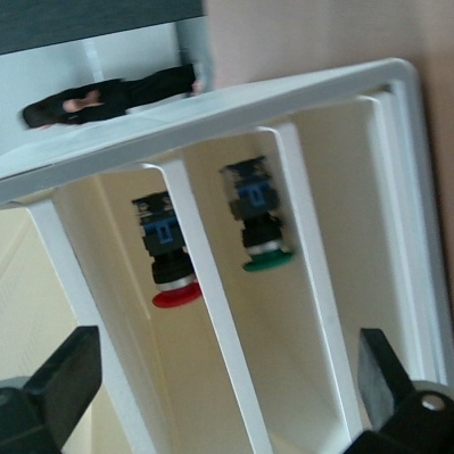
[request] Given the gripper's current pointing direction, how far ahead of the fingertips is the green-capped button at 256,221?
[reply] 5.9 inches
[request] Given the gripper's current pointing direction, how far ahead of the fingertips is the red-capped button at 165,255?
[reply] 5.2 inches
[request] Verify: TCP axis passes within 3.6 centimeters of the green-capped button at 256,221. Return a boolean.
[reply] true
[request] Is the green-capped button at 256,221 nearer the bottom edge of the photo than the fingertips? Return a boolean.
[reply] false
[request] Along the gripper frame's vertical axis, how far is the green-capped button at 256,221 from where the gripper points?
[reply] up 0.9 inches
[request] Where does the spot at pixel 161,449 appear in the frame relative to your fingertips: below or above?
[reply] below
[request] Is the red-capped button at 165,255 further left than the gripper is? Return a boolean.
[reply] true
